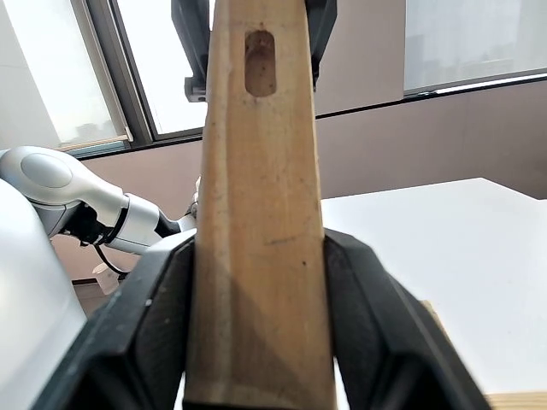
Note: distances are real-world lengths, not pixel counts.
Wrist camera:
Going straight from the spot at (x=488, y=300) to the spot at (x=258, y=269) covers 45.6 cm.
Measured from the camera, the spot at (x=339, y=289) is 7.3 cm away.
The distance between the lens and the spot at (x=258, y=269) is 7.8 cm.
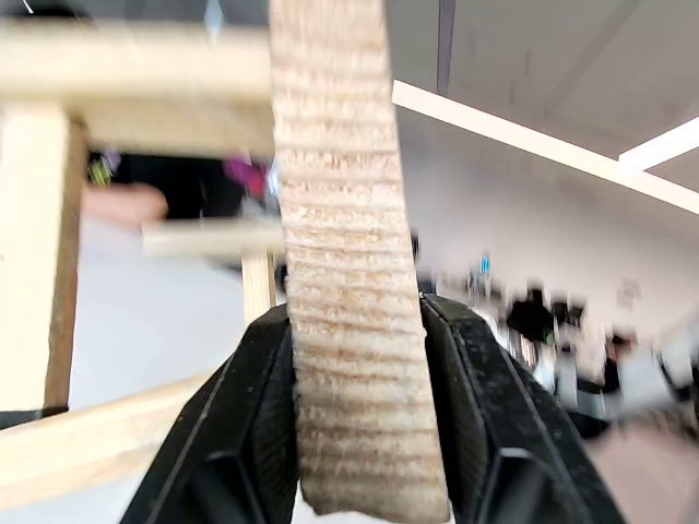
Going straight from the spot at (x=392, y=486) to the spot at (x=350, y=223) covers 5.3 cm.
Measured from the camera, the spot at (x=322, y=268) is 7.1 cm away.
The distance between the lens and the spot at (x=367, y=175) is 7.6 cm.
